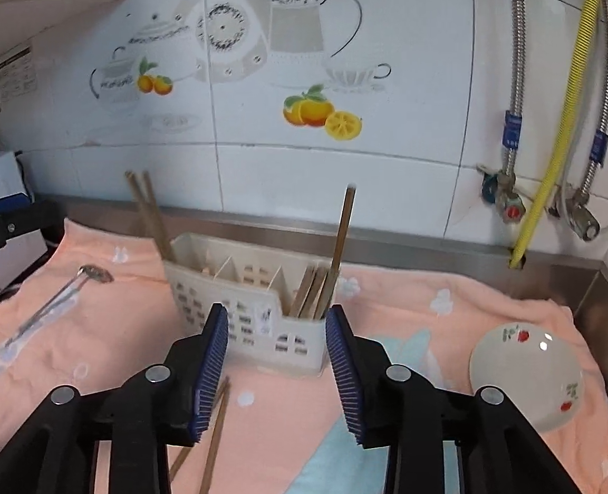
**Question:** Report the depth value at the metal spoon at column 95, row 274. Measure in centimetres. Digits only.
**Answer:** 48.0

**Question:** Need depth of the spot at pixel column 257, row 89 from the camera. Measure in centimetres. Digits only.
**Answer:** 37.5

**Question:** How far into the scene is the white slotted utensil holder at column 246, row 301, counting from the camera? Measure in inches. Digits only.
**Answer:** 12.6

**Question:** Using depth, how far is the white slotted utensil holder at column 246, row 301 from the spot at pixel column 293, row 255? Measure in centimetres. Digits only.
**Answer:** 7.4

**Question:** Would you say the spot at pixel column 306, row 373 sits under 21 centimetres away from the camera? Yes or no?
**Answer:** No

